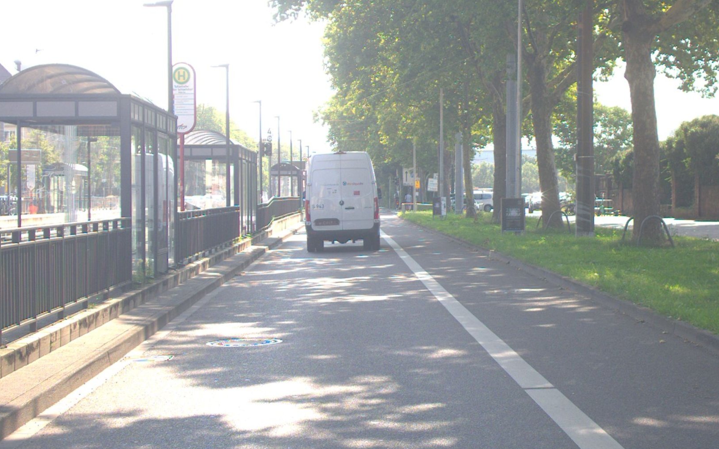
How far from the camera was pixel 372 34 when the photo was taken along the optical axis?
1889 inches

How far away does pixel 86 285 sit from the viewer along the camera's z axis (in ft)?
52.4

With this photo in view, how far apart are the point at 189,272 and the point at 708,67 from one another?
33010 mm

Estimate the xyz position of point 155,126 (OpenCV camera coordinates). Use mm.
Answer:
(-2876, -1378, 21544)

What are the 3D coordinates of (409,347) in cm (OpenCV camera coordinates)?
(49, 120, 1496)

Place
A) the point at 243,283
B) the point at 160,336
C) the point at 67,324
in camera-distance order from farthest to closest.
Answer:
the point at 243,283, the point at 160,336, the point at 67,324

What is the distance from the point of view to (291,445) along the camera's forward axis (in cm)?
926

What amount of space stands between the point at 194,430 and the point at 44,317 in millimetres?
4103

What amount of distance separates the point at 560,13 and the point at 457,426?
3541 cm

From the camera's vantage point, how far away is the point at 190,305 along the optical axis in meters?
20.0

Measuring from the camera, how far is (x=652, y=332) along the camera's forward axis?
15.8m

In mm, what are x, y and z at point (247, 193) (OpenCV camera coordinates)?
(-2998, -829, 40902)

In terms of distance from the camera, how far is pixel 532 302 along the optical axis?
67.2 feet

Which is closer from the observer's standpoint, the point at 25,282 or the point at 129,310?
the point at 25,282

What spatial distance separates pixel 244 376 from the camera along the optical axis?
13.1m

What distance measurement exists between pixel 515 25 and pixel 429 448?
1801 inches

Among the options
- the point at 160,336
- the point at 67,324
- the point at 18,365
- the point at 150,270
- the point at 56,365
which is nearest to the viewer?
the point at 18,365

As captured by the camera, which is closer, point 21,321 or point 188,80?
point 21,321

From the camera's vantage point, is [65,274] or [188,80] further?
[188,80]

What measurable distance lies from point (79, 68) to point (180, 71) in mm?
9204

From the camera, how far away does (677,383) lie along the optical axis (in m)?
11.9

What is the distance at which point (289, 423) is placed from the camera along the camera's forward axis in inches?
403

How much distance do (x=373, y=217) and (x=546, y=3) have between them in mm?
9500
